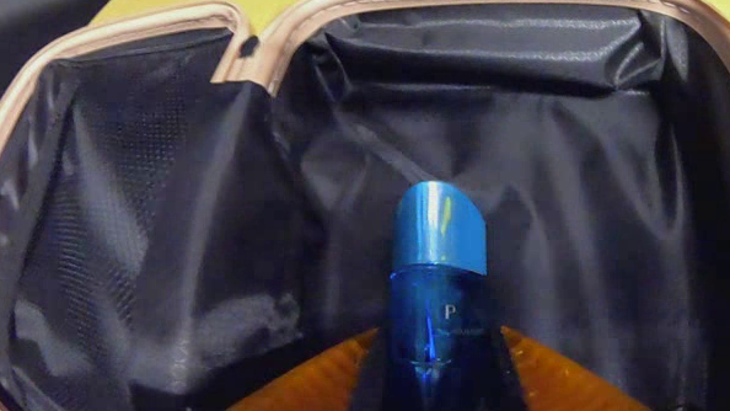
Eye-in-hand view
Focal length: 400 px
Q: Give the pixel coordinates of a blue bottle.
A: (x=438, y=323)
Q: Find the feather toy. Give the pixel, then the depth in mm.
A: not in the image
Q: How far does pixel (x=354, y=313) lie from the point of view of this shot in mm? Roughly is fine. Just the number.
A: 176
